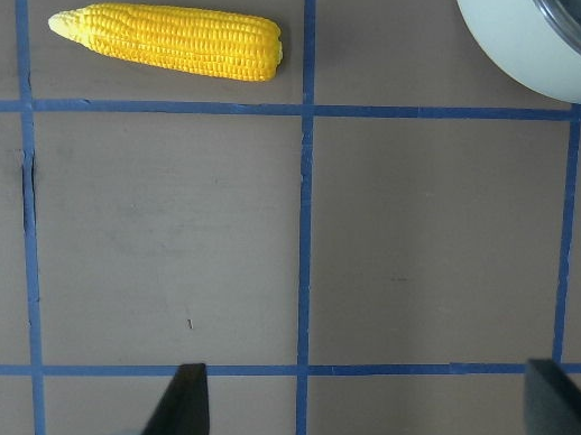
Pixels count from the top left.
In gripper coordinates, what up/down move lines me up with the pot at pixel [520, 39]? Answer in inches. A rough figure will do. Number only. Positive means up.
5

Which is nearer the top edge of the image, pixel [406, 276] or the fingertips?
pixel [406, 276]

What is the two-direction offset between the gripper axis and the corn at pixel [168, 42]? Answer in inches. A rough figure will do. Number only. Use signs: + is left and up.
[5, 6]

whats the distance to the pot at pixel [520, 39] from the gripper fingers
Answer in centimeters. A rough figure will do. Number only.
29

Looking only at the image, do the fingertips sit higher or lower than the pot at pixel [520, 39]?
lower

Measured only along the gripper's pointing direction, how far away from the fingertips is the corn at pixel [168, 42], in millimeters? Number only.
253

